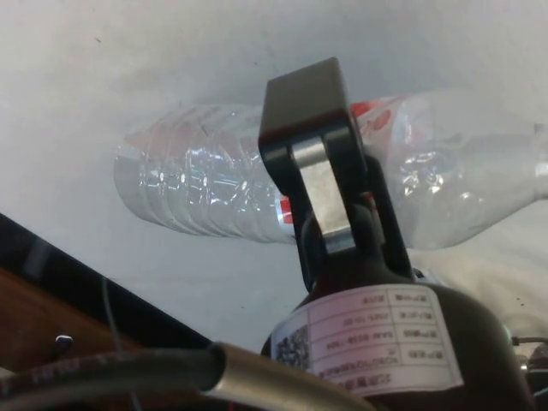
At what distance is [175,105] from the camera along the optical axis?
18.08 inches

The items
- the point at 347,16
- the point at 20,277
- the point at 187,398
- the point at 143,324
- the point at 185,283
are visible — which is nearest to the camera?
the point at 347,16

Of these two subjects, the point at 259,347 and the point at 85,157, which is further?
the point at 259,347

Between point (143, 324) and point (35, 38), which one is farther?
point (143, 324)

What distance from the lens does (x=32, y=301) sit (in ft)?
2.914

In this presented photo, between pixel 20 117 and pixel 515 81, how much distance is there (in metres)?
0.430

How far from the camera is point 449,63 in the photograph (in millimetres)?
404

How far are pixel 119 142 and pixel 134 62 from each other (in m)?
0.101

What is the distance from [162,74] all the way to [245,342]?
549mm

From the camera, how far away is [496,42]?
0.386 meters

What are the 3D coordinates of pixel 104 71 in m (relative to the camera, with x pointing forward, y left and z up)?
(0.435, 0.142, 0.119)

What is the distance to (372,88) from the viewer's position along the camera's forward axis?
16.82 inches

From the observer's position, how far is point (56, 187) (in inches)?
22.32

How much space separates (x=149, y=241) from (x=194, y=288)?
123 mm

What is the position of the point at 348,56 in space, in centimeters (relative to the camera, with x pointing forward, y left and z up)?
(40.4, -5.6, 12.3)

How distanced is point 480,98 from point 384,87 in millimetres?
79

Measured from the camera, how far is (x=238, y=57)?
414 mm

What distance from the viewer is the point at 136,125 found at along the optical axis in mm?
482

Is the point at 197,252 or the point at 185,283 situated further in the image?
the point at 185,283

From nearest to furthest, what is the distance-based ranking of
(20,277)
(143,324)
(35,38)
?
(35,38) → (20,277) → (143,324)

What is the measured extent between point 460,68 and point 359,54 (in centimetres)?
7.9

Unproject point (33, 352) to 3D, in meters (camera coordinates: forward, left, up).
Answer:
(1.088, 0.501, -0.285)

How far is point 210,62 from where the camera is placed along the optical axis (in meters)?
0.420
